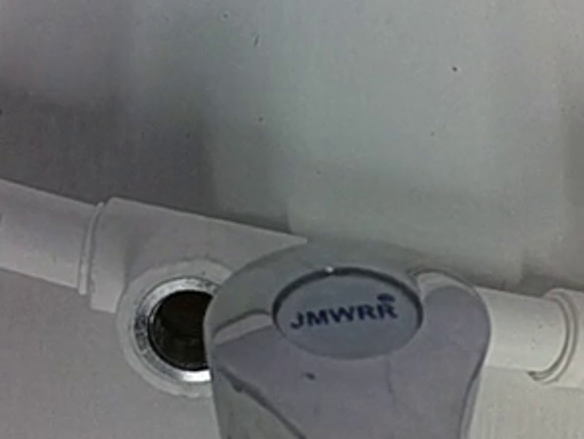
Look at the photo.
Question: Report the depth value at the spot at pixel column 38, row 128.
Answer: About 0.214m.

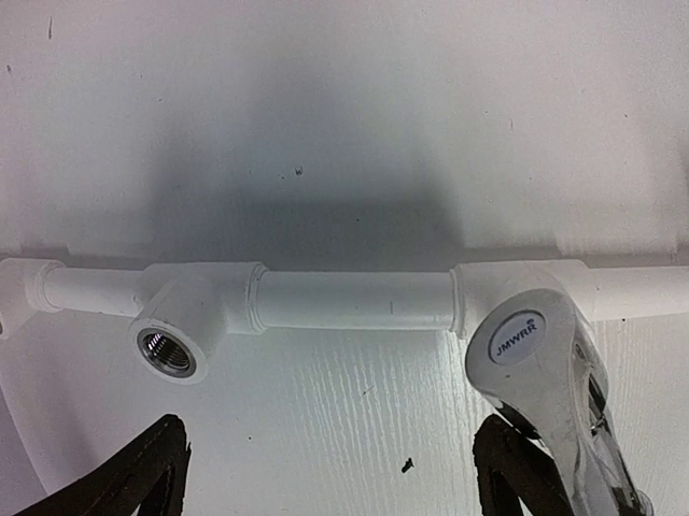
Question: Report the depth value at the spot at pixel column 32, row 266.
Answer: About 0.179m.

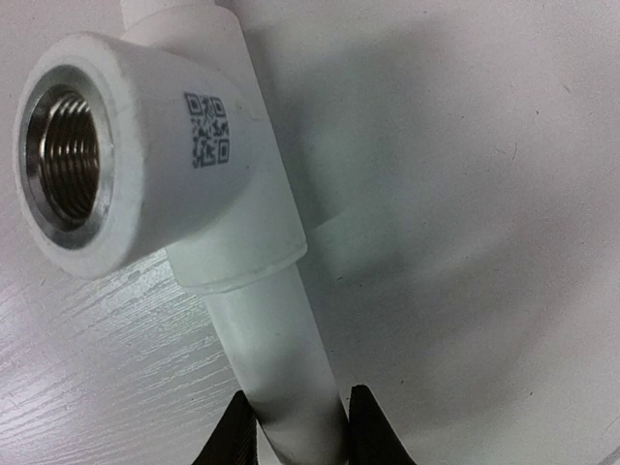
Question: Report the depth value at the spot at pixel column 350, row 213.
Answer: About 0.101m.

